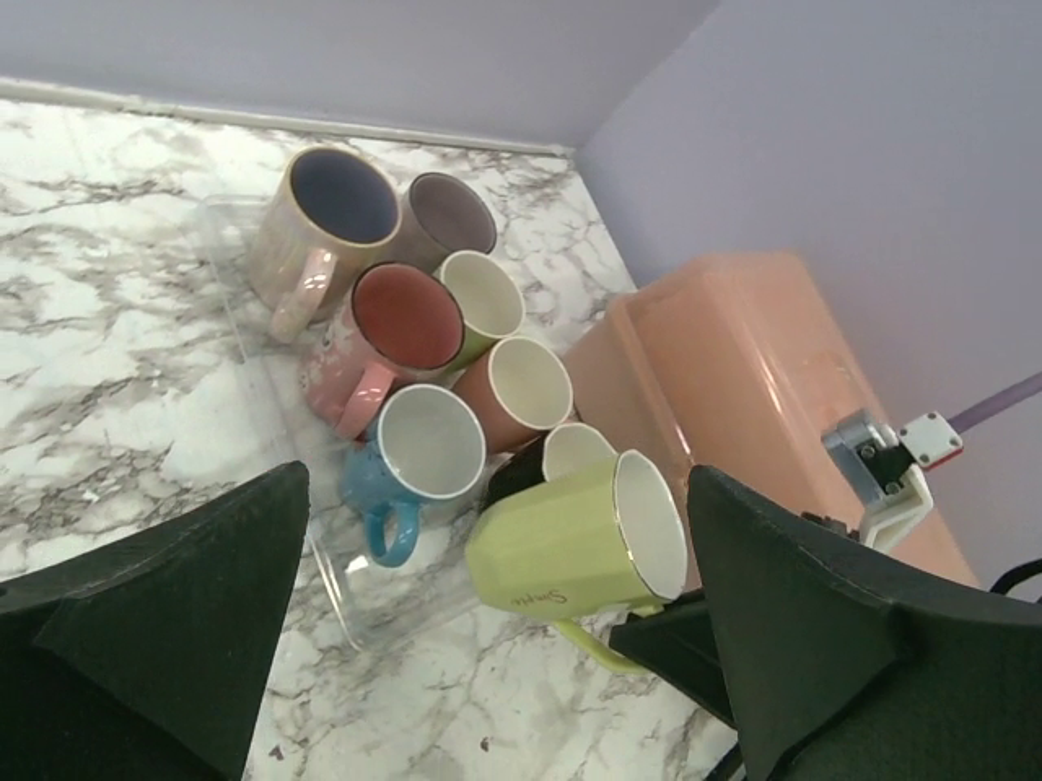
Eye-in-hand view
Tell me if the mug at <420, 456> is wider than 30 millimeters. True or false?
true

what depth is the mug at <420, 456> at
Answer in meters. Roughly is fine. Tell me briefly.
In camera coordinates, the mug at <420, 456> has a depth of 0.45 meters.

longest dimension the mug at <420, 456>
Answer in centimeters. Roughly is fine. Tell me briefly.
Judging from the image, the mug at <420, 456> is about 11 centimeters long.

